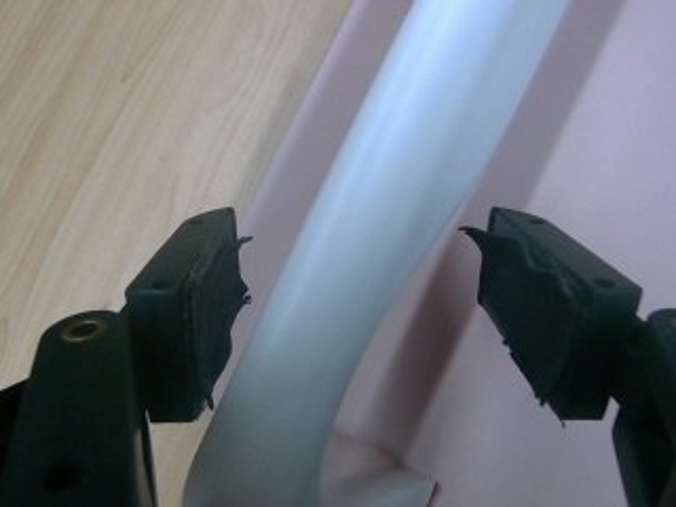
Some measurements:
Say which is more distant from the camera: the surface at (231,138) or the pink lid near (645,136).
The surface at (231,138).
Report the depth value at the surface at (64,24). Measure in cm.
Roughly 30 cm.
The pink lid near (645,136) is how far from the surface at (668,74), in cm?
Roughly 2 cm.
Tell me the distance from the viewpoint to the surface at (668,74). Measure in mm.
Roughly 163 mm.
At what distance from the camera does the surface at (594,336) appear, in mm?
Roughly 77 mm.
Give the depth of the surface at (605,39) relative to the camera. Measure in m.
Roughly 0.17 m.
